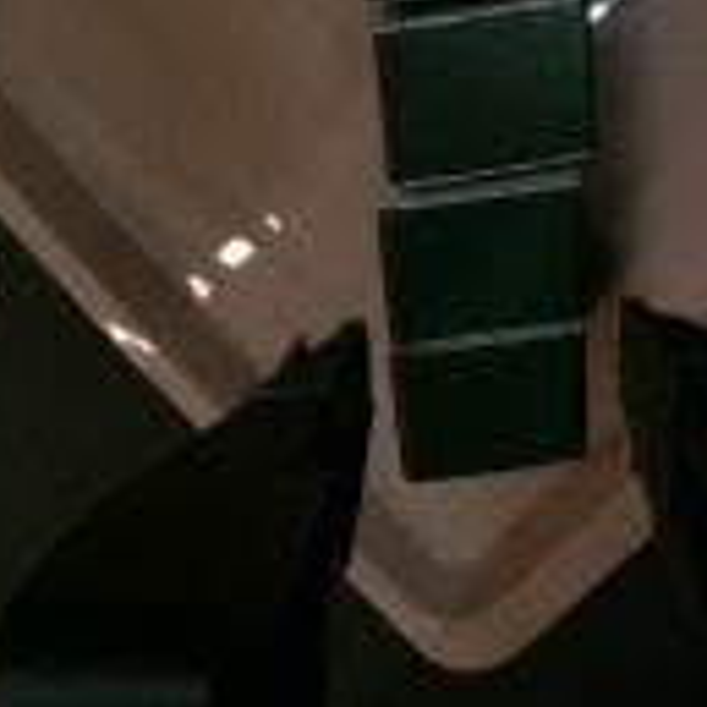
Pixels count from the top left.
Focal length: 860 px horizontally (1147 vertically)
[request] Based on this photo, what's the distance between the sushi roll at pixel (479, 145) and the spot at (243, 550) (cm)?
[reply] 9 cm
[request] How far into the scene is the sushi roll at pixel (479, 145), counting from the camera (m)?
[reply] 0.16 m
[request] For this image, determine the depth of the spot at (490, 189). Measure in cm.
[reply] 16 cm
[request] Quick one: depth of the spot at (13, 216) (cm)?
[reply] 20 cm
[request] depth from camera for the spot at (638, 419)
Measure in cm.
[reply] 13 cm
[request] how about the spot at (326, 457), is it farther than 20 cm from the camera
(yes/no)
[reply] No
